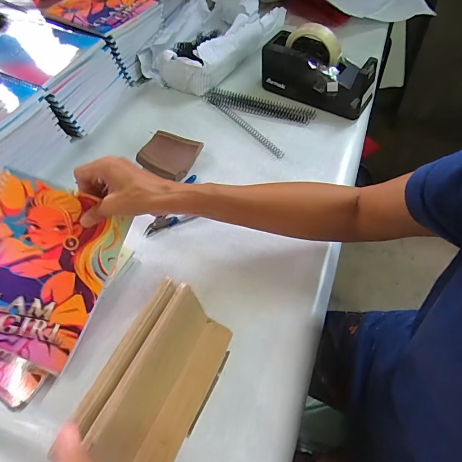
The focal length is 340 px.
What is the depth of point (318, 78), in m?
0.574
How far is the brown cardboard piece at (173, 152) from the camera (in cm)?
57.2
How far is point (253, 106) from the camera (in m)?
0.642
